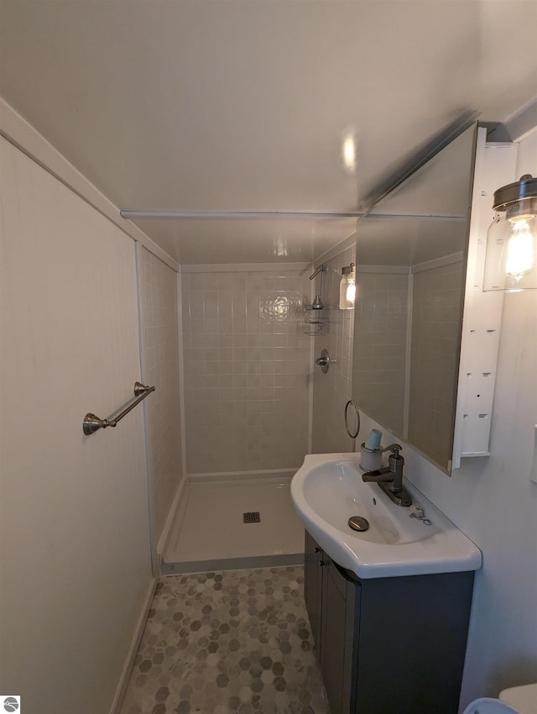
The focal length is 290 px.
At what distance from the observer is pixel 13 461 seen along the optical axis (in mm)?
664

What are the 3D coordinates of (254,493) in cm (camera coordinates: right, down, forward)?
(-12, 121, 261)

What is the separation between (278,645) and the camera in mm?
1391

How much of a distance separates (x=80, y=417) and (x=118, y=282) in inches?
24.4

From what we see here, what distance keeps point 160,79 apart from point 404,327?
959 mm

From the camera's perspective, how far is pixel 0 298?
637 millimetres

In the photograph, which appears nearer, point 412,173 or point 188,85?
point 188,85

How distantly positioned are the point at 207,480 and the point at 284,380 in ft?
3.86

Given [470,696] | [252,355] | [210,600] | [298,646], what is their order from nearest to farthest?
[470,696] < [298,646] < [210,600] < [252,355]

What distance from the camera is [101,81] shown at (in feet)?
1.82

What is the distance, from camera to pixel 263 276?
2580 millimetres

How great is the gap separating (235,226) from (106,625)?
175 cm

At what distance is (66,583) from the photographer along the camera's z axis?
85cm

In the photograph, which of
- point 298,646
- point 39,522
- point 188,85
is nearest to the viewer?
point 188,85

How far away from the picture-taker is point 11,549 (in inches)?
25.6

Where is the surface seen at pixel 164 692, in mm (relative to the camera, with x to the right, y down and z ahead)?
(-435, 1395, 1223)

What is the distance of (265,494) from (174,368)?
136 cm

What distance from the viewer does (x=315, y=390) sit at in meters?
2.66

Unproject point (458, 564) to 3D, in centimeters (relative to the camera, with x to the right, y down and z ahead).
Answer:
(53, 58, 82)

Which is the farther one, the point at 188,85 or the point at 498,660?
the point at 498,660

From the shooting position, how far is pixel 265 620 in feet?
4.94

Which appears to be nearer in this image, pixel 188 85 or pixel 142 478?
pixel 188 85

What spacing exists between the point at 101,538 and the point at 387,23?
1546 mm
